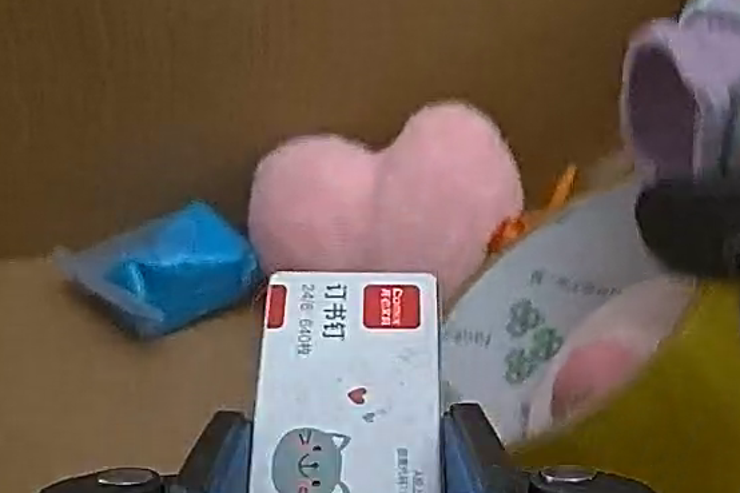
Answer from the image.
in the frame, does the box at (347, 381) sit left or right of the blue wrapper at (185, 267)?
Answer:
Right
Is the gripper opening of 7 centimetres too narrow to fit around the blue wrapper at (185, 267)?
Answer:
Nope
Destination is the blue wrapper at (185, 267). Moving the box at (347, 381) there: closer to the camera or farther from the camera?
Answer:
Farther
